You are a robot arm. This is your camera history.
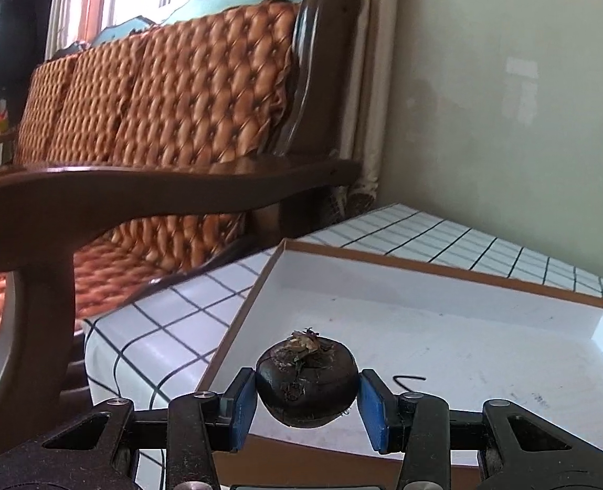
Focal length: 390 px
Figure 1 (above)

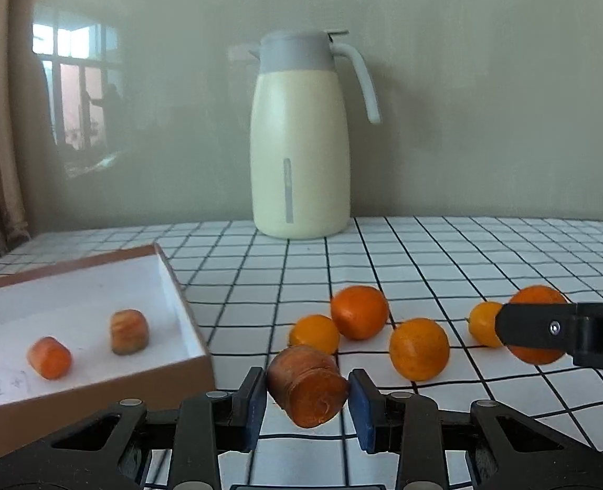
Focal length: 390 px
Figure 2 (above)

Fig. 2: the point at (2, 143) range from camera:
55.9 cm
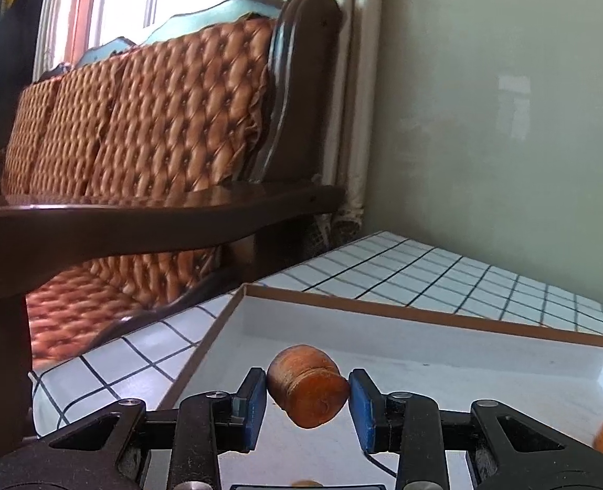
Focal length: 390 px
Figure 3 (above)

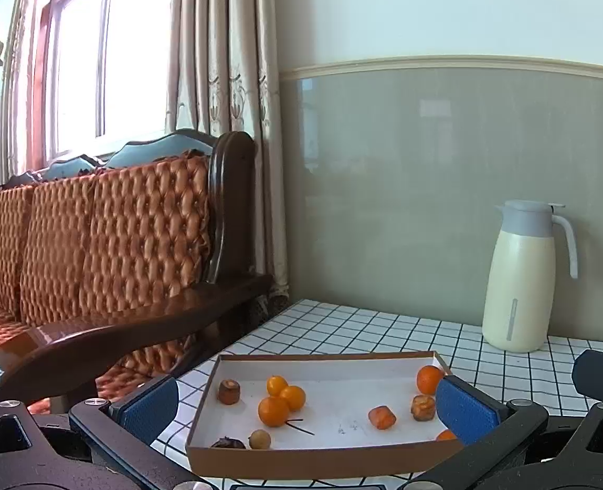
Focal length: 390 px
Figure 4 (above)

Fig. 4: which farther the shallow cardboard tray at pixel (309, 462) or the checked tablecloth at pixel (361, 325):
the checked tablecloth
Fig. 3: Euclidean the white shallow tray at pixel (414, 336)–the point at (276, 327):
10.4 cm
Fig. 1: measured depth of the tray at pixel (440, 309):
32.8 cm
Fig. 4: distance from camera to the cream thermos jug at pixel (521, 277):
59.9 cm
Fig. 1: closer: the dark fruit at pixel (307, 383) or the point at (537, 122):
the dark fruit at pixel (307, 383)
